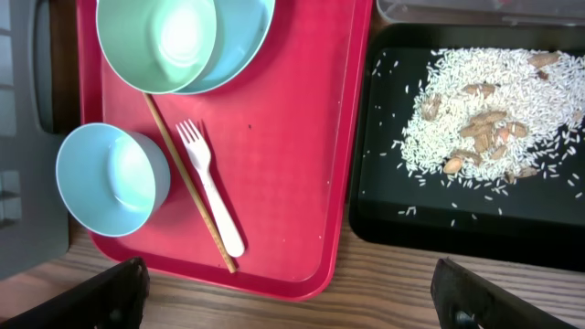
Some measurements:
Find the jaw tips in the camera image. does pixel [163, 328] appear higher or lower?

In the camera image, pixel [163, 328] appears lower than the jaw tips.

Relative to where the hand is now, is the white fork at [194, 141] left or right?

Going by the photo, left.

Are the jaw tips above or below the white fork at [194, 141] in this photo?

The jaw tips appear below the white fork at [194, 141] in the photo.

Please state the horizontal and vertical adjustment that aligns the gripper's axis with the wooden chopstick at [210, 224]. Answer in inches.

Move 3.5 in left and 5.0 in down.

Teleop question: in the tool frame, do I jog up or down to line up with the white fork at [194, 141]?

The gripper should go down.

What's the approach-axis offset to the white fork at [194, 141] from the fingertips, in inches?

About 9.0 in.

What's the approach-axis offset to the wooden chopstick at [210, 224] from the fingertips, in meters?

Roughly 0.200 m.

